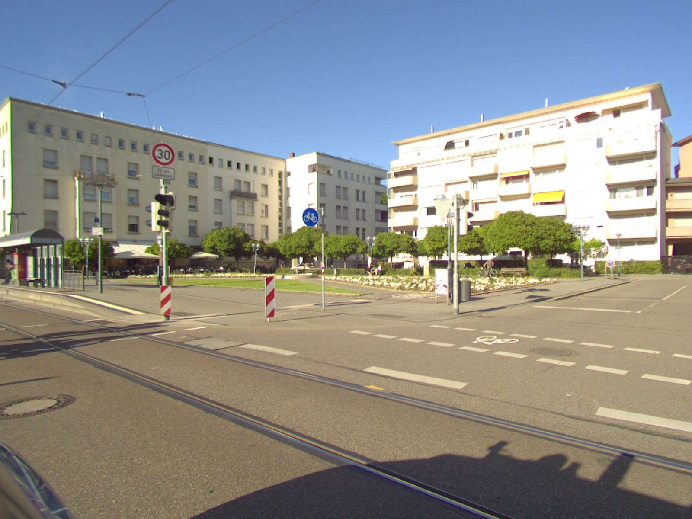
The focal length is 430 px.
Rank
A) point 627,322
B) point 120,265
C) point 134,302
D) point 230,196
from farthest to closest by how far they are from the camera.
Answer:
1. point 230,196
2. point 120,265
3. point 134,302
4. point 627,322

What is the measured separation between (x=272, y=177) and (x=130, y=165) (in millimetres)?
21966

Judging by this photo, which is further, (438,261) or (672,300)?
(438,261)

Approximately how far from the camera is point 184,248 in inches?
2140

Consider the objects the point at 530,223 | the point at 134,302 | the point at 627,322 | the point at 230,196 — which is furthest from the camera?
the point at 230,196

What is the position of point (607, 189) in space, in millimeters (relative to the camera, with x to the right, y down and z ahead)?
(27407, -7104, 43951)

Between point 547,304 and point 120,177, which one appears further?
point 120,177

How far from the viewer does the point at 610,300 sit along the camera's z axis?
1738 cm

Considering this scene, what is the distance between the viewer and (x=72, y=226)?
50810mm

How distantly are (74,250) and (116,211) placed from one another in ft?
34.3

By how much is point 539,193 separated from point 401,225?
18624 mm

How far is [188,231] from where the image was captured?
61366 mm

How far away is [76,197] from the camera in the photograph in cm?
5097

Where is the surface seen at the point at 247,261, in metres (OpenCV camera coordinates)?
(-15.29, 0.20, 68.10)

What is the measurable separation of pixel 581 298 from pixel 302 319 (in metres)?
13.9

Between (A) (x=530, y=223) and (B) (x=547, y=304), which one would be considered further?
(A) (x=530, y=223)

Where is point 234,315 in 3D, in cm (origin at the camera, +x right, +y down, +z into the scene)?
(-332, 163, 1305)

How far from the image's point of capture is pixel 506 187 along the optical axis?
164ft

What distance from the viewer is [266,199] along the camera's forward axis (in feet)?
231

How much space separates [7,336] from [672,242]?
5470cm

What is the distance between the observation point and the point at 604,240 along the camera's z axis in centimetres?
4411

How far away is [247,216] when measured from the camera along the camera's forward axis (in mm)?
67034

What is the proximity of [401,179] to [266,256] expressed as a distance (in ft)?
73.1
